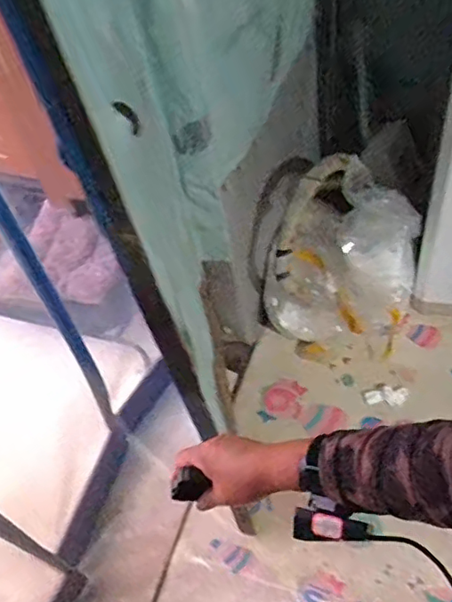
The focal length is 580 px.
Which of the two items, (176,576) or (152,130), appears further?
(176,576)

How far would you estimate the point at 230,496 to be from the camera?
0.57m

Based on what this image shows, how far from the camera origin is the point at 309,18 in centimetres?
164.0

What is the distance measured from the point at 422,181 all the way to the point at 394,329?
57.0cm

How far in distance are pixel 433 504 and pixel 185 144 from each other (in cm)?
103.2

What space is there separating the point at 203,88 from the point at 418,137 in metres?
0.90

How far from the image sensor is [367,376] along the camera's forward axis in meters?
1.74

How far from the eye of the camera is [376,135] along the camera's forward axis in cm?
199.8

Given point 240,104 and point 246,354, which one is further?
point 246,354

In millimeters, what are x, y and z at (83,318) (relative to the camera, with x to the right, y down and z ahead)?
(-433, 59, 1795)

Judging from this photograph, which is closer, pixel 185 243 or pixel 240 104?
pixel 240 104

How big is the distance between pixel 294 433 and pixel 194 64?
3.379 feet

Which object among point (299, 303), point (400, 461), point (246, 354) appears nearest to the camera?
point (400, 461)

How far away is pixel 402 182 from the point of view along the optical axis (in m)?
2.08

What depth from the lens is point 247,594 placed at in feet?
4.51

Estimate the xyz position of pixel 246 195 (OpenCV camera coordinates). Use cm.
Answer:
(5.7, -26.7, 150.6)

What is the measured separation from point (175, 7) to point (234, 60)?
0.765 ft

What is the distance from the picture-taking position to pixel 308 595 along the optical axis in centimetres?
133.4

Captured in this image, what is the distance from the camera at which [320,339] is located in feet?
5.52

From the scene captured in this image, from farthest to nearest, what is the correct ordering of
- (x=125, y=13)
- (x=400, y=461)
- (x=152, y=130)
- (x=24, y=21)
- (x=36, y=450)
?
(x=36, y=450), (x=152, y=130), (x=125, y=13), (x=24, y=21), (x=400, y=461)

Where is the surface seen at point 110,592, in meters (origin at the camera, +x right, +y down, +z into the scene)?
(-0.285, 0.726, 1.394)

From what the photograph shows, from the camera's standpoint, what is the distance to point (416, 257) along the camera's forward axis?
5.431 ft

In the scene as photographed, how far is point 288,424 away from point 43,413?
693 millimetres
